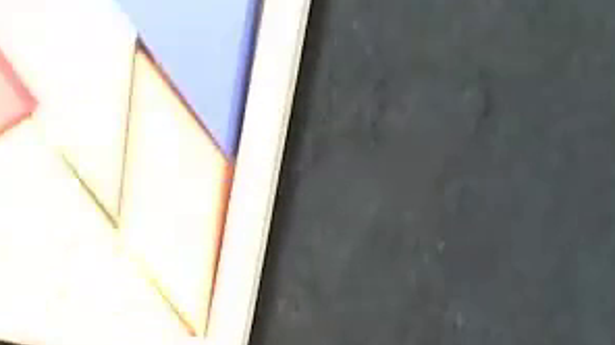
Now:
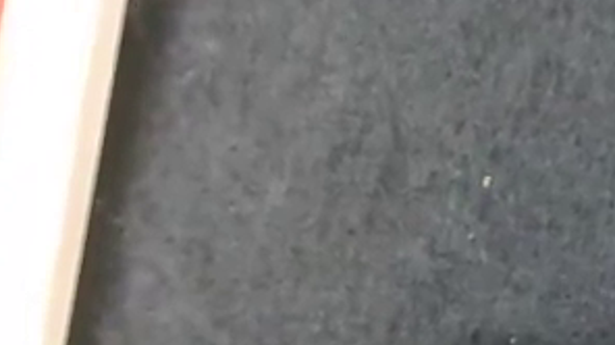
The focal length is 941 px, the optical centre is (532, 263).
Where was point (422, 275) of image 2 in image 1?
[414, 285]
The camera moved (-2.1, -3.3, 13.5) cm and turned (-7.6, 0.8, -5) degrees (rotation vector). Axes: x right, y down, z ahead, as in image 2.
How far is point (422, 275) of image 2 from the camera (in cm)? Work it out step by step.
Same point in image 1: (414, 285)
Lens distortion: small
Without the rotation = (414, 285) rotated by (7.6, -0.8, 5) degrees = (404, 149)
Disparity in y = 149 - 275 = -126 px
Pixels from centre = 149 - 263 = -114 px
Depth = (focal length * move down - pixels from centre * move ahead) / disparity = (941 * (-3.3) - (-114) * 13.5) / (-126) = (-3105.3 - (-1539)) / (-126) = -1566.3 / (-126) = 12.4 cm
